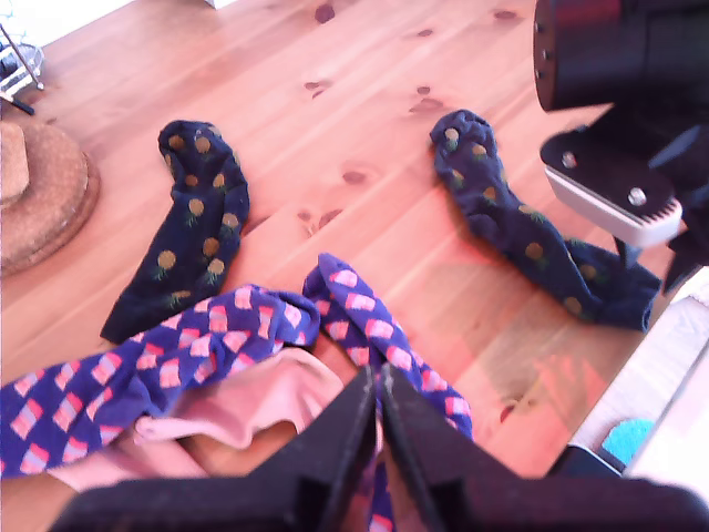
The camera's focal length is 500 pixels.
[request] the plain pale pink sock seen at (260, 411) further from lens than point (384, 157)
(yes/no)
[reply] no
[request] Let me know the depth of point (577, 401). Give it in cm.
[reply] 38.2cm
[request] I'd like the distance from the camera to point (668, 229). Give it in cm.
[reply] 24.7cm
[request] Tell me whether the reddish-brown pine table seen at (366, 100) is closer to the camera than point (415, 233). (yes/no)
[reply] no
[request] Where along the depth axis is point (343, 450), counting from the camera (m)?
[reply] 0.088m
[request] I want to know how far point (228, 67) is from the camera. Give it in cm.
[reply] 60.7cm
